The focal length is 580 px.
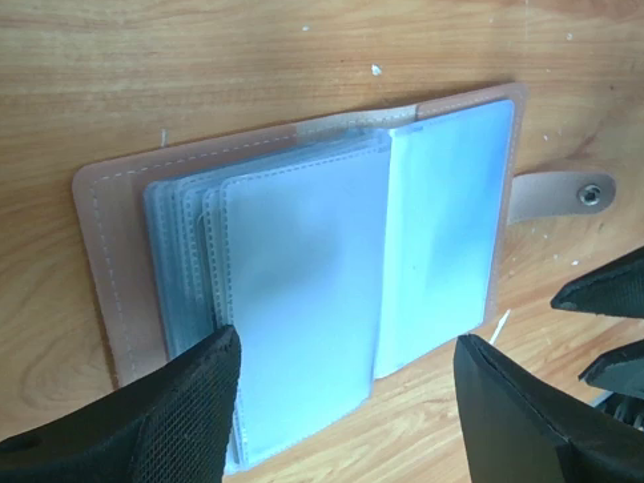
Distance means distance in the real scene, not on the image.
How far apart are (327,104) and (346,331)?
69 mm

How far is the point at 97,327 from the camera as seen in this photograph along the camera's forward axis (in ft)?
0.469

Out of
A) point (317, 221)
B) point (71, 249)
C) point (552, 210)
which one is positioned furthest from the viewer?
point (552, 210)

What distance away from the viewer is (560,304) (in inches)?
8.10

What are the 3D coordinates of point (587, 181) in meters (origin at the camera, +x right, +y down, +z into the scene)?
(0.118, -0.027, 0.251)

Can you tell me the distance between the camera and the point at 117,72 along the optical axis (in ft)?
0.411

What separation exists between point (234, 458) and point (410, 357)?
0.084 meters

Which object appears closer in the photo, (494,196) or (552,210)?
(494,196)

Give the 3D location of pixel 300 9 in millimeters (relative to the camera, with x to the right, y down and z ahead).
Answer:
(-5, -58, 147)

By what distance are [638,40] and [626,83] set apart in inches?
0.75

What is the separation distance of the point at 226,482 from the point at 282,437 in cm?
3.3

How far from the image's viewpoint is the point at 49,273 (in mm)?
131

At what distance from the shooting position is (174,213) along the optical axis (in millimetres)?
135

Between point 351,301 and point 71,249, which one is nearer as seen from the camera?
point 71,249

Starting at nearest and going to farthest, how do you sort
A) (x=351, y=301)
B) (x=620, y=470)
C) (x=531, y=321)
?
(x=620, y=470), (x=351, y=301), (x=531, y=321)

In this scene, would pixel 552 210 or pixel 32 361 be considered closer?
pixel 32 361

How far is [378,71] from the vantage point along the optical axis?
170mm

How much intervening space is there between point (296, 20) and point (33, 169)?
0.072 meters

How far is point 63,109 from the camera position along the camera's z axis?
0.397ft

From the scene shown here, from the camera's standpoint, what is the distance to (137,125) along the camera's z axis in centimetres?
13.2

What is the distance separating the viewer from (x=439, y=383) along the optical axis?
0.262 metres

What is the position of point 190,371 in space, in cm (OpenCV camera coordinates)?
(-2.5, 2.5, 11.1)

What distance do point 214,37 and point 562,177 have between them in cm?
17.2
